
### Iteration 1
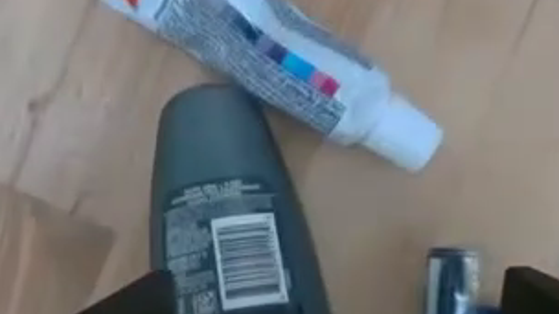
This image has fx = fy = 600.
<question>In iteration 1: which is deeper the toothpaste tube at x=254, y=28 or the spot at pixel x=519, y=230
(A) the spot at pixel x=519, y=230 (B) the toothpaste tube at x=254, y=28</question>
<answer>(A) the spot at pixel x=519, y=230</answer>

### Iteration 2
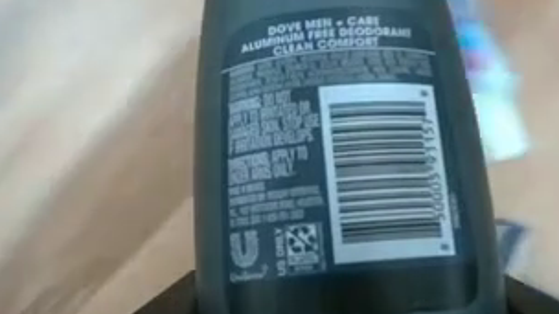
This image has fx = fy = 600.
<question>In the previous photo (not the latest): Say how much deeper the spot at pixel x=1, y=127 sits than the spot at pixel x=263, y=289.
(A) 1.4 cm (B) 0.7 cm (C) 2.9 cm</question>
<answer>(C) 2.9 cm</answer>

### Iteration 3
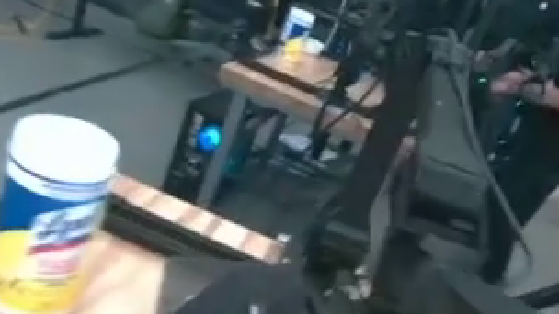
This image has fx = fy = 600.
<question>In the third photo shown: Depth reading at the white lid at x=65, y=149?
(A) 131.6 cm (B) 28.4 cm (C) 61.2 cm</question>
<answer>(C) 61.2 cm</answer>

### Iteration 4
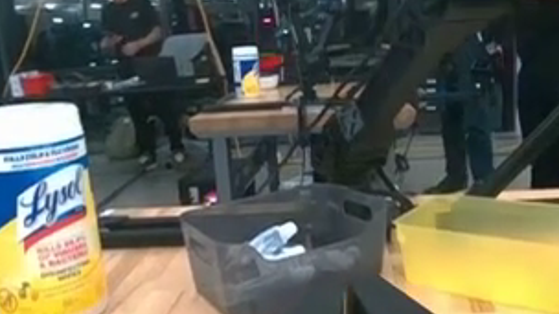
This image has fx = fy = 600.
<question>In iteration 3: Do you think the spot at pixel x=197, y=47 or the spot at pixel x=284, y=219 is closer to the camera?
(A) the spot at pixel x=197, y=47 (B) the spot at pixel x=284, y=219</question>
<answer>(B) the spot at pixel x=284, y=219</answer>

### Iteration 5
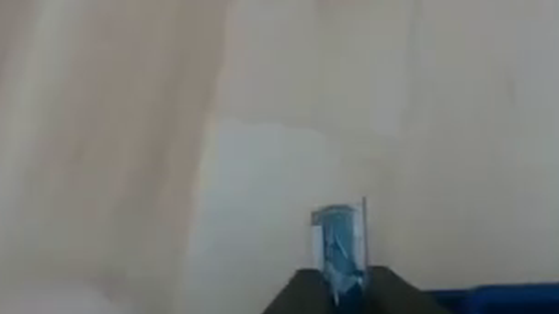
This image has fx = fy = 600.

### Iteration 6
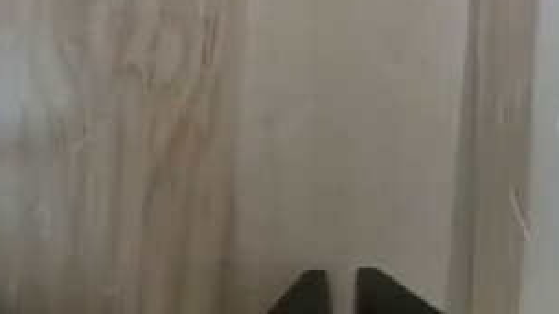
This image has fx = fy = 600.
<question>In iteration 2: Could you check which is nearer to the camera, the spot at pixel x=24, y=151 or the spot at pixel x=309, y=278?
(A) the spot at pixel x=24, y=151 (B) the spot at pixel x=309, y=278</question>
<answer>(B) the spot at pixel x=309, y=278</answer>
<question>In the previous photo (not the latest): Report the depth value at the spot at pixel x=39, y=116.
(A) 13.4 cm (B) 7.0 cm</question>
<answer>(A) 13.4 cm</answer>
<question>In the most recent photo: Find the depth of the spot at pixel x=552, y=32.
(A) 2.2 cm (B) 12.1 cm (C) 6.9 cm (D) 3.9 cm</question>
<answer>(B) 12.1 cm</answer>
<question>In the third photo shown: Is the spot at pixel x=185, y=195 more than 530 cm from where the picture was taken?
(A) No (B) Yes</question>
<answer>(A) No</answer>
